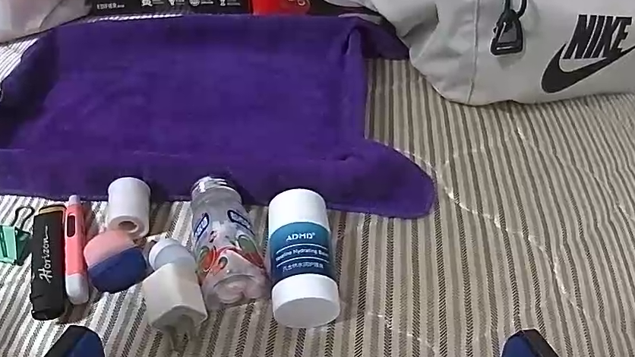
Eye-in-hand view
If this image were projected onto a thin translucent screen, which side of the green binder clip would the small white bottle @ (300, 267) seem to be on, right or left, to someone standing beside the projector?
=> right
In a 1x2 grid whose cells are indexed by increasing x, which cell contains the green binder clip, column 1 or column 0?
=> column 0
